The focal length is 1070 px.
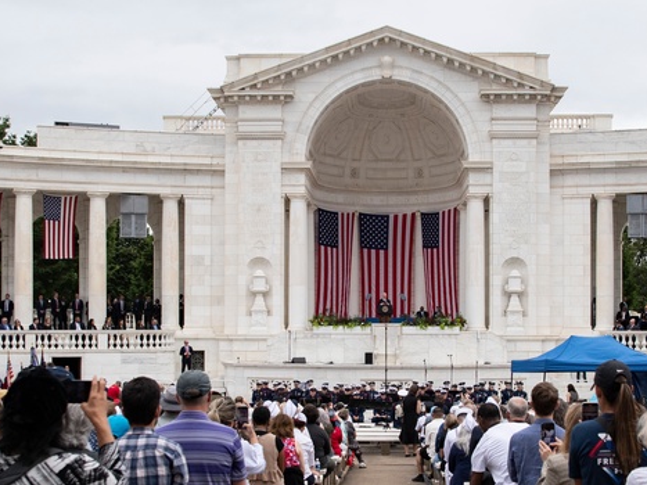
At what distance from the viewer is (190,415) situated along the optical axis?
8.42m

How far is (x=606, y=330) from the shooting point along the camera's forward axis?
42.7 meters

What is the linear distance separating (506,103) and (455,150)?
396cm

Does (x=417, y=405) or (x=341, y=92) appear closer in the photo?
(x=417, y=405)

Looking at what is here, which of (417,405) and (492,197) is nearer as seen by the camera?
(417,405)

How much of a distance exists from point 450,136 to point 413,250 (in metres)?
5.56

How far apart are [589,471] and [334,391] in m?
27.6

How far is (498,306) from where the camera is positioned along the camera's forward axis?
141 feet

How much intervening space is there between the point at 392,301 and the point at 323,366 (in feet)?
38.2

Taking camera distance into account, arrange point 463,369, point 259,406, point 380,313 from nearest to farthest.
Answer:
point 259,406 → point 463,369 → point 380,313

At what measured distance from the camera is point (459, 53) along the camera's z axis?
43.2 m

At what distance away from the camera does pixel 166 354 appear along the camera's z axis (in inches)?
1658

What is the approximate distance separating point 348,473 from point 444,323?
17.4m

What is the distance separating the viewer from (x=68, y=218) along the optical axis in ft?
145

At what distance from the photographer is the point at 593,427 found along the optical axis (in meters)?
7.27

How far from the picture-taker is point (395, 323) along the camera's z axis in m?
42.6

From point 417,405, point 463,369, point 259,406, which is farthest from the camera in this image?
point 463,369

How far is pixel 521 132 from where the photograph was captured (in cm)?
4369

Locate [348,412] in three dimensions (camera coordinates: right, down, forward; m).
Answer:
(0.71, 4.80, 30.15)

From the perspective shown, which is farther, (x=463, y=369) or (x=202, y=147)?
(x=202, y=147)

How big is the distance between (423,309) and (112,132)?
15.4 metres

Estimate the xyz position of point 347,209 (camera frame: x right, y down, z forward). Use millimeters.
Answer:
(1095, -1465, 49056)

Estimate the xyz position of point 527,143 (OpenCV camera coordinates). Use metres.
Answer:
(8.30, -4.03, 43.67)
